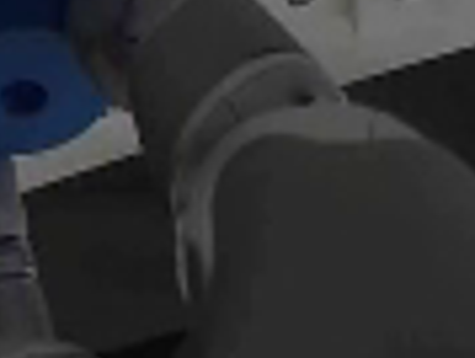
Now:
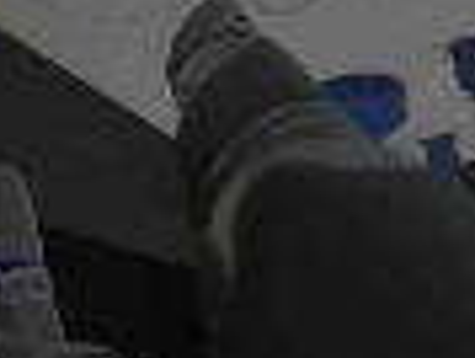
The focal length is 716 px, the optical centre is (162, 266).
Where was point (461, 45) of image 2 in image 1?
out of view
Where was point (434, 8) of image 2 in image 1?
out of view
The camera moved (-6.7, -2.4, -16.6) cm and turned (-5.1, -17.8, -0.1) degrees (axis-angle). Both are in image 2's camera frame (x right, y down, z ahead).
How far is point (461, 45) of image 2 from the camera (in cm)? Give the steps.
Same point in image 1: out of view, so can't triangulate
Estimated depth ≈ 28.2 cm
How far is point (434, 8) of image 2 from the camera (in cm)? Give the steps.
Same point in image 1: out of view, so can't triangulate
Estimated depth ≈ 25.8 cm
